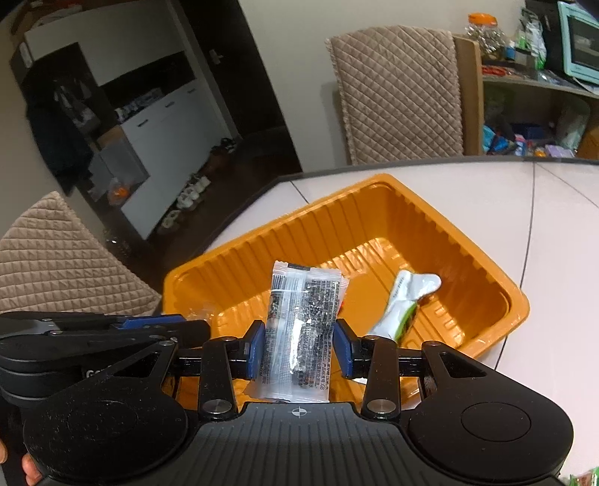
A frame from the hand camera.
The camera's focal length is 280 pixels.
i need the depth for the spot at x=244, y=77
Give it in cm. 236.4 cm.
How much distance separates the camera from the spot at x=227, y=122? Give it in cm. 276.2 cm.
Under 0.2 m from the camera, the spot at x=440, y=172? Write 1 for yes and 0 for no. 0
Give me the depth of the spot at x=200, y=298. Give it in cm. 29.7 cm.
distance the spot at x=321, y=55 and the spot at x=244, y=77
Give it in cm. 186.0 cm.
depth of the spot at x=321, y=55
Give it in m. 0.930 m.
